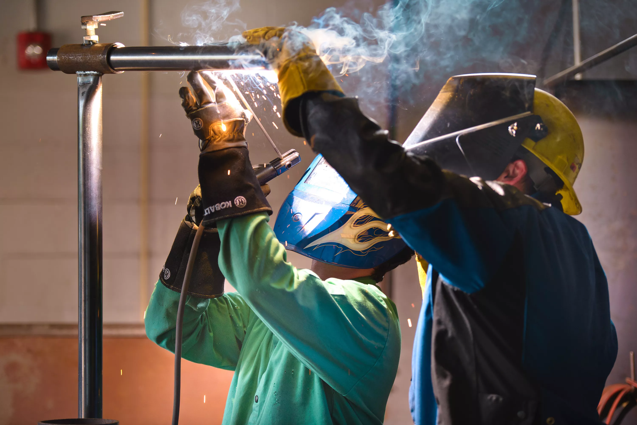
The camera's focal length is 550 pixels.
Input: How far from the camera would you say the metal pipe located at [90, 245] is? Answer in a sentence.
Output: The depth is 4.5 ft.
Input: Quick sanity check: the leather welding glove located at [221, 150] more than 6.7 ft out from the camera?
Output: No
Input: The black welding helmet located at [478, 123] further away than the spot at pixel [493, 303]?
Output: Yes
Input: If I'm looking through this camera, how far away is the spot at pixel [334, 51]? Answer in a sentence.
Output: It's roughly 4.9 ft from the lens.
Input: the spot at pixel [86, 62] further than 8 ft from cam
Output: No
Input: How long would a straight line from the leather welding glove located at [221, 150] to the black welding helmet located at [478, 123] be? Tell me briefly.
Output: About 2.0 ft, straight-line.
